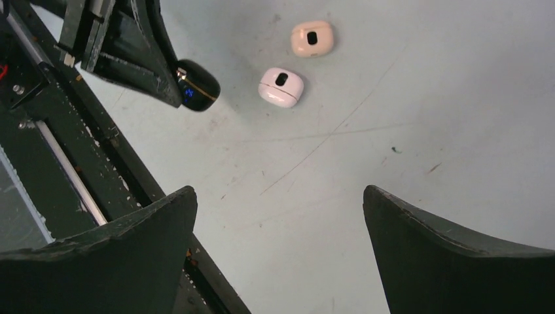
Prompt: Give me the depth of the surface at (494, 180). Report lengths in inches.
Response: 12.2 inches.

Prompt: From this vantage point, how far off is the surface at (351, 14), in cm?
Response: 37.4 centimetres.

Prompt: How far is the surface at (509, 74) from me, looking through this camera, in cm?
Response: 33.1 centimetres.

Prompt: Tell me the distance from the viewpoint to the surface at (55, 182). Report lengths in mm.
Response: 382 millimetres.

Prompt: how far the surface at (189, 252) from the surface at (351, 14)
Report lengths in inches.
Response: 14.8 inches.

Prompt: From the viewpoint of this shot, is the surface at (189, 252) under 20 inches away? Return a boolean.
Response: True

